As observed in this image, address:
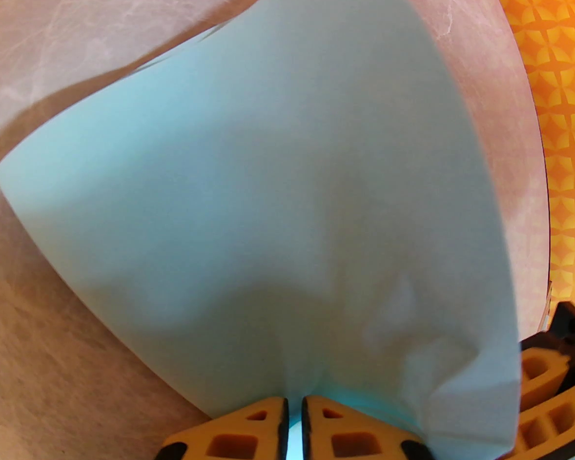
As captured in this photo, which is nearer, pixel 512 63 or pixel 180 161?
pixel 180 161

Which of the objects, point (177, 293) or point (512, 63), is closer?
point (177, 293)

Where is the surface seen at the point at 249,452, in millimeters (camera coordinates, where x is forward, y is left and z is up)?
(68, 10, -56)

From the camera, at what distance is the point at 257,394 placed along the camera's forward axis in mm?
80

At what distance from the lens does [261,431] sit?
6.6 centimetres

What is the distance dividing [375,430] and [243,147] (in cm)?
7.3

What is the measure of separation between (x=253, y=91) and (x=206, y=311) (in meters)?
0.05

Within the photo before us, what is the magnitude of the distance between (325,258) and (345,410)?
4.1cm

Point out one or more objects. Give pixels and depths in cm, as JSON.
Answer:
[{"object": "rumpled sheet", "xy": [263, 198], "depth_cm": 7.5}]

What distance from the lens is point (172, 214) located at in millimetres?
66

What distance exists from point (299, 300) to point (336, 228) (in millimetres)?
20

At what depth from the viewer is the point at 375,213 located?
0.08m

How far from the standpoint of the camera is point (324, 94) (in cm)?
7.7

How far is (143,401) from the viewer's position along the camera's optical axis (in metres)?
0.07

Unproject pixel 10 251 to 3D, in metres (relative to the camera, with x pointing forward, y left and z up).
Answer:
(0.048, 0.057, -0.004)

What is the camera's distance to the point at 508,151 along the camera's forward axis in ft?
0.73

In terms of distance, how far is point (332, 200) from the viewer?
0.08 m
